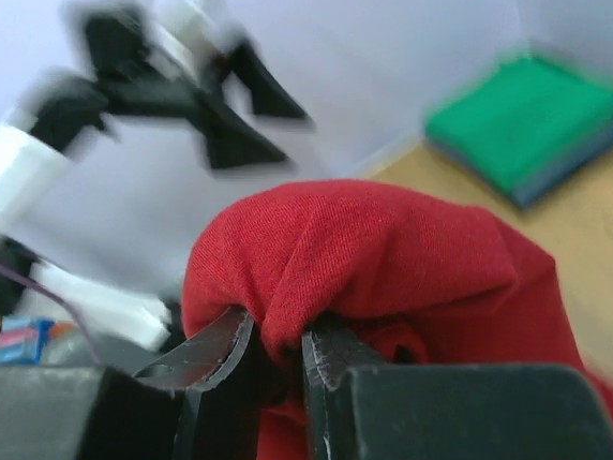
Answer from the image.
Depth comparison of pixel (70, 99) and pixel (405, 52): the farther is pixel (405, 52).
Pixel (143, 80) has a depth from the camera of 40.6 cm.
The distance between the lens and pixel (277, 177) is 87.8 cm.
Pixel (541, 233) sits 55.3 cm from the camera.
Pixel (583, 197) lies at roughly 55.1 cm from the camera.
distance from pixel (405, 52) to pixel (143, 80) is roughly 53.3 cm
Measured from the camera, pixel (290, 107) is 47.1 cm away.
